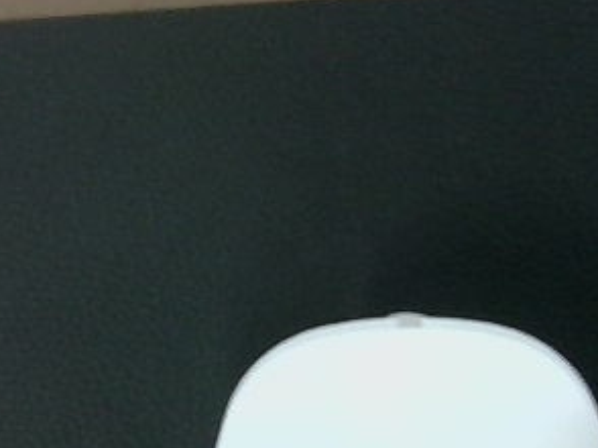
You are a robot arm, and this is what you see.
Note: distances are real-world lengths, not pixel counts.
1. How far apart, point to point, are the spot at pixel (x=236, y=84) and the spot at pixel (x=285, y=251)? Answer in a sentence.
Measured point to point, the spot at pixel (x=236, y=84) and the spot at pixel (x=285, y=251) are 3.0 centimetres apart.
2. How far apart, point to point, are the spot at pixel (x=472, y=214) and the spot at pixel (x=238, y=404)? Answer in a sentence.
Measured point to point, the spot at pixel (x=472, y=214) and the spot at pixel (x=238, y=404) are 6.0 centimetres apart.
3. How far apart, point to point, are the spot at pixel (x=312, y=316) and the spot at pixel (x=169, y=127)? Answer in a sentence.
Measured point to point, the spot at pixel (x=312, y=316) and the spot at pixel (x=169, y=127) are 4.1 centimetres apart.
4. How far into the scene is the spot at pixel (x=169, y=127), counting from the camera? Answer in a sentence.
The spot at pixel (x=169, y=127) has a depth from the camera of 16.9 centimetres.
